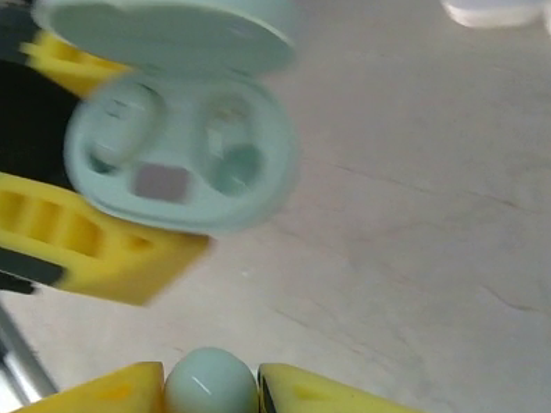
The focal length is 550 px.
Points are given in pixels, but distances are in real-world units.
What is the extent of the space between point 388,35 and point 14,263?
0.990 ft

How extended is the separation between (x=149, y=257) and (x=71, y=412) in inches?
2.63

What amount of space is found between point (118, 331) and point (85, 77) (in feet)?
0.950

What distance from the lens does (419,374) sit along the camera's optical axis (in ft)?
0.983

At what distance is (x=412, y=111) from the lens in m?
0.346

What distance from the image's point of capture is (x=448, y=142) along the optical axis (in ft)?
1.083

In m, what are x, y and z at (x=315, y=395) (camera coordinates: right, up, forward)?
(0.005, -0.027, 0.080)

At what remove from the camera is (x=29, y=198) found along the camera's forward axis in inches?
5.46

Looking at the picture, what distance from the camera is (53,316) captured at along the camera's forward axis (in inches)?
17.02

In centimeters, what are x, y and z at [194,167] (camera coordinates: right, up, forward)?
(-1.9, 0.9, 12.8)

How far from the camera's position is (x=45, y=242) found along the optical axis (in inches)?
5.34

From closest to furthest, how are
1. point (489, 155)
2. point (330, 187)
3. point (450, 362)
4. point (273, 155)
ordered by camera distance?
point (273, 155), point (450, 362), point (489, 155), point (330, 187)

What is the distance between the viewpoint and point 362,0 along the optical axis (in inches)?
15.28

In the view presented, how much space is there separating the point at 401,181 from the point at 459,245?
1.99 inches

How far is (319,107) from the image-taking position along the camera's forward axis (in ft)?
1.238

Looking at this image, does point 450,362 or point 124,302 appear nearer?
point 124,302

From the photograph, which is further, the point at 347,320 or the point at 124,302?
the point at 347,320
